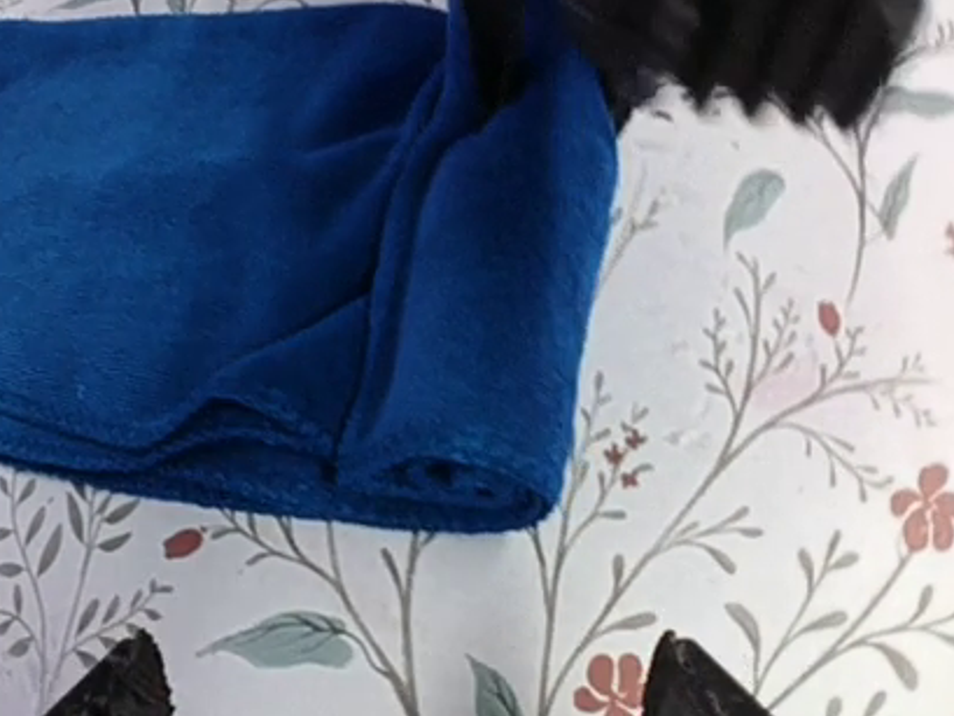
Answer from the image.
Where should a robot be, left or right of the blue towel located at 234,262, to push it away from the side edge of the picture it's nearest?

left

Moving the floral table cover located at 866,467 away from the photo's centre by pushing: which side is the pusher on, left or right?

left

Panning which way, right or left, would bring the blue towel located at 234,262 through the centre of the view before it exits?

left

